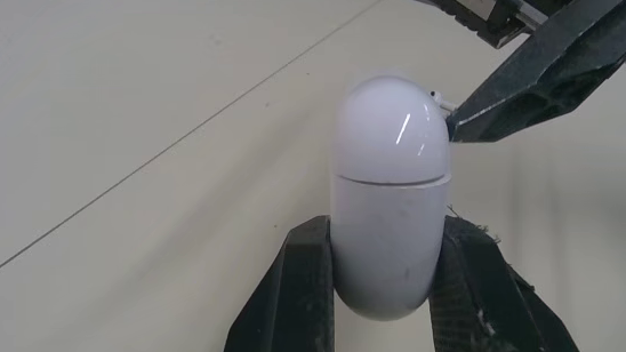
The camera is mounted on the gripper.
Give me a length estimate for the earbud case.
Probably 1.7 inches.
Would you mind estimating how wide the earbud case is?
Best guess: 0.8 inches.
